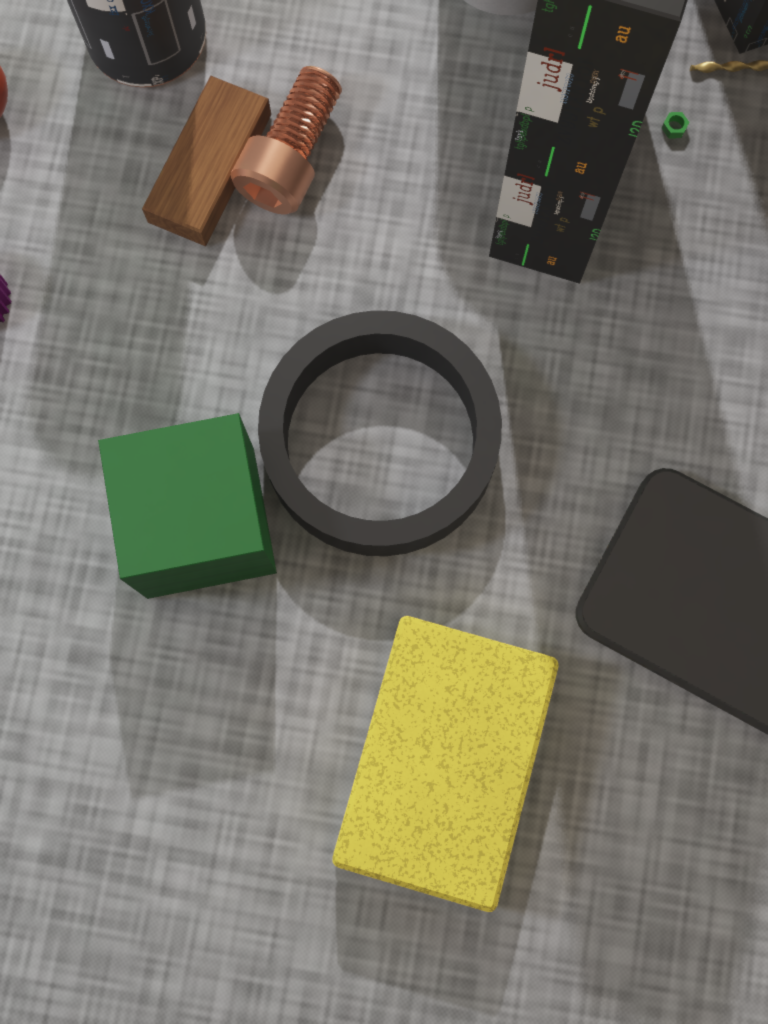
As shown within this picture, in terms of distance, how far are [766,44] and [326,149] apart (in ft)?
0.652

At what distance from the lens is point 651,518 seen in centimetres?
49.5

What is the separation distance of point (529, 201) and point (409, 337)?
0.231 feet

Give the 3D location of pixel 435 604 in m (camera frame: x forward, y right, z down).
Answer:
(0.497, 0.021, 0.037)

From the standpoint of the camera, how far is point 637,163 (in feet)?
1.758

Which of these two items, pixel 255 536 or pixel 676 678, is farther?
pixel 676 678

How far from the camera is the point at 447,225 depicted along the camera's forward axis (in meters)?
0.530

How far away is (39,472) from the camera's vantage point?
1.670ft

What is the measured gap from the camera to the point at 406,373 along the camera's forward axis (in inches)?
20.35

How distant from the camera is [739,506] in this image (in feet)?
1.629

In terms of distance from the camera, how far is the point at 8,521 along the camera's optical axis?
50.5 cm

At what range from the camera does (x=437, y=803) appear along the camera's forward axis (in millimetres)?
456

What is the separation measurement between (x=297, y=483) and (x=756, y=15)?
0.900 feet

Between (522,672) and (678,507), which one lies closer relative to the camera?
(522,672)

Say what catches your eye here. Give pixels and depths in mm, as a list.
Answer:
- cube [186,507]: 452 mm

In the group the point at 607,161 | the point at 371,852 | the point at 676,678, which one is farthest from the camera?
the point at 676,678

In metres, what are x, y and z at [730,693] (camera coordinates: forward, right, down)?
(0.481, 0.134, 0.070)

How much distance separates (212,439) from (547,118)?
16.3cm
